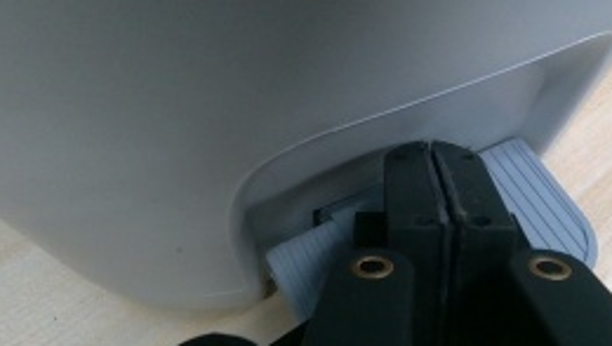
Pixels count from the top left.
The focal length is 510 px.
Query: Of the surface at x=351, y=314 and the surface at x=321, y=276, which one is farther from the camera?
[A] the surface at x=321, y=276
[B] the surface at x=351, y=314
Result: A
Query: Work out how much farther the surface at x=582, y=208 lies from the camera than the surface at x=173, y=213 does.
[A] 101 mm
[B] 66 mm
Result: B
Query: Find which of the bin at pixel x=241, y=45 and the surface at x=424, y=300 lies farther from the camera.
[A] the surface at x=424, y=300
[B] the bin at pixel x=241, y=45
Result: A
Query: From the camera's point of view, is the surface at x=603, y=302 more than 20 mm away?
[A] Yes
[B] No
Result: A
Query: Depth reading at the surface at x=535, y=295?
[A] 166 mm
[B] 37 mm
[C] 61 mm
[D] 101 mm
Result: C
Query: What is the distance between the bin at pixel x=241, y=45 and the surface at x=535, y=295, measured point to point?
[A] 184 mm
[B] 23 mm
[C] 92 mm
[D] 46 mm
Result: D
